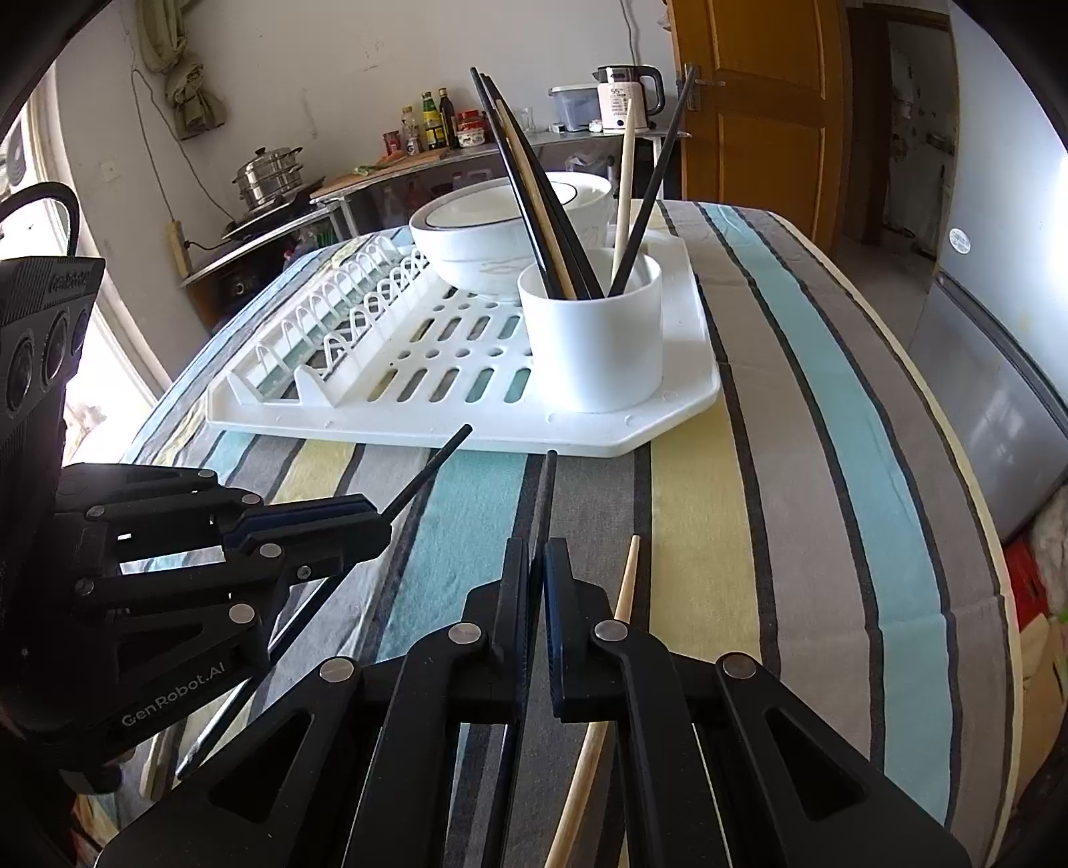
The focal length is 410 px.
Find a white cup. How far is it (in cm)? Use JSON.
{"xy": [599, 350], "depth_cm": 17.2}
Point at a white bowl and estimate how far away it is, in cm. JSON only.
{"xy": [472, 233], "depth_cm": 22.5}
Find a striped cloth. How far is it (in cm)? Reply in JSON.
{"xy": [814, 519], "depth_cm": 15.2}
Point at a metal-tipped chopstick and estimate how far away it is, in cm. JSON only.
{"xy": [621, 278], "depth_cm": 18.5}
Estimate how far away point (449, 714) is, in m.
0.061
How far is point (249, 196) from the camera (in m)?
1.011
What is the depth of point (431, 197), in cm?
134.5
